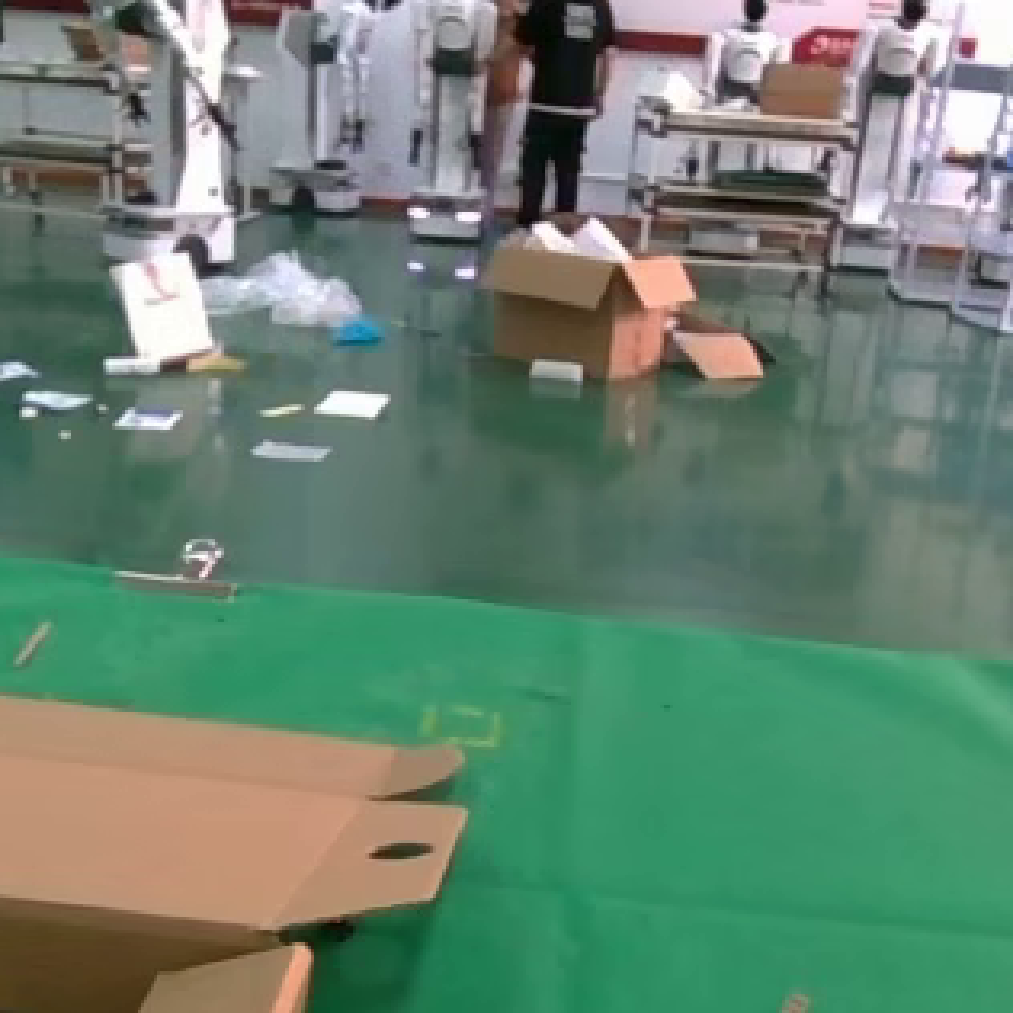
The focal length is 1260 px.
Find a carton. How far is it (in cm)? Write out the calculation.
Pixel: (581, 312)
Endpoints: (495, 307), (665, 321)
Apparent size = √((665 - 495)² + (321 - 307)²) = 171 px
Real size ≈ 57.2 cm
Depth = focal length × real size / apparent size = 1260 × 57.2 / 171 = 421.5 cm
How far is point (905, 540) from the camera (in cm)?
306.8
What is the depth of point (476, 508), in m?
3.090
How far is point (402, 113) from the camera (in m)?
5.733
